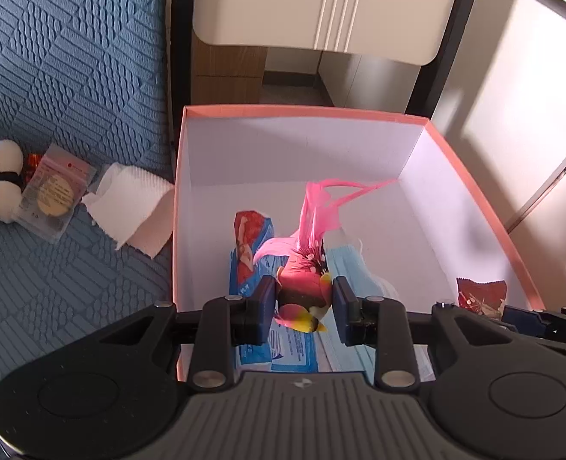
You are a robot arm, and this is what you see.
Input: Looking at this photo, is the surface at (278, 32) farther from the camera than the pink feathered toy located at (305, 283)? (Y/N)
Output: Y
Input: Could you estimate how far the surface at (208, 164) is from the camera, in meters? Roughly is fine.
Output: about 0.37 meters
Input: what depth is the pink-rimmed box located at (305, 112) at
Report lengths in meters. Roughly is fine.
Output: about 0.34 meters
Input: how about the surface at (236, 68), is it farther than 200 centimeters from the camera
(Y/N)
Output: N
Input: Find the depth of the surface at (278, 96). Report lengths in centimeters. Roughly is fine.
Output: about 114 centimeters
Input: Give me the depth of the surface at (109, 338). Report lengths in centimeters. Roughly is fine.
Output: about 8 centimeters
